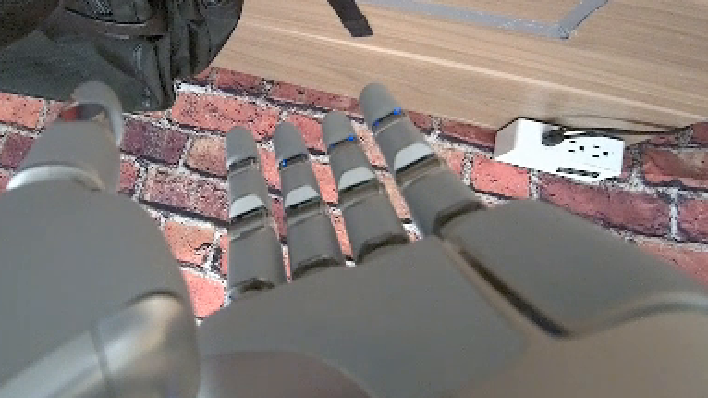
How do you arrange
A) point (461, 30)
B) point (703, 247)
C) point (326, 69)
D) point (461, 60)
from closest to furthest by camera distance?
point (461, 30) → point (461, 60) → point (326, 69) → point (703, 247)

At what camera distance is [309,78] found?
64.2 cm

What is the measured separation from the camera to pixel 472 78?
22.08 inches

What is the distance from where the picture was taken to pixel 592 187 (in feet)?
2.311

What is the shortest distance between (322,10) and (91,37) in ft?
0.821

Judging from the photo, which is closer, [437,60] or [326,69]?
[437,60]

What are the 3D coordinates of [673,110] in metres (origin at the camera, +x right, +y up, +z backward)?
(0.345, 0.095, -0.551)

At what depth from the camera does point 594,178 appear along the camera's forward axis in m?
0.690

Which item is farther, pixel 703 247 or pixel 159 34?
pixel 703 247

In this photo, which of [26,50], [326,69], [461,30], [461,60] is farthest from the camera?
[326,69]

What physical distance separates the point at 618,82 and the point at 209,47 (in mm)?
438

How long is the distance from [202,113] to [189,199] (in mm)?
136

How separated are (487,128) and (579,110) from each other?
0.137 meters

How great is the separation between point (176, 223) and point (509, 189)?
0.517 m

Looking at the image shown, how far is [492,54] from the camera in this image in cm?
49.8

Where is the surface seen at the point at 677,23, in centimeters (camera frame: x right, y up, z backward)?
(26.2, 13.8, -40.9)

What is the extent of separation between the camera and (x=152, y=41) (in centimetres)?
35.3

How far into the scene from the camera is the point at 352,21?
0.466m

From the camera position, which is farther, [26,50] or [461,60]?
[461,60]

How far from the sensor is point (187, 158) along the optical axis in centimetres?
63.8

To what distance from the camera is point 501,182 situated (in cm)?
69.5

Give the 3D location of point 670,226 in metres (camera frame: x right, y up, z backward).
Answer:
(0.423, -0.031, -0.694)

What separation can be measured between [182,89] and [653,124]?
0.656m
